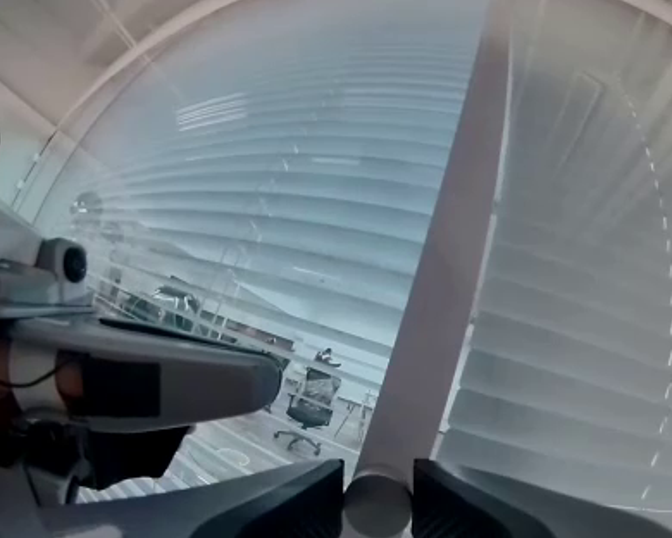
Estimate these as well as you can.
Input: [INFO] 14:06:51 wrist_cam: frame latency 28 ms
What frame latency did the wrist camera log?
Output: The logged frame latency was 28 ms.
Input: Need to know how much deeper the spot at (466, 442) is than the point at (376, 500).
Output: 4.6cm.
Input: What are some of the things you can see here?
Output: Glass, slatted blinds, an office chair, gripper fingers
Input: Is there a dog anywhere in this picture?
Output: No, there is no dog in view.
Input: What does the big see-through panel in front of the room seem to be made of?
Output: It seems to be made of glass.
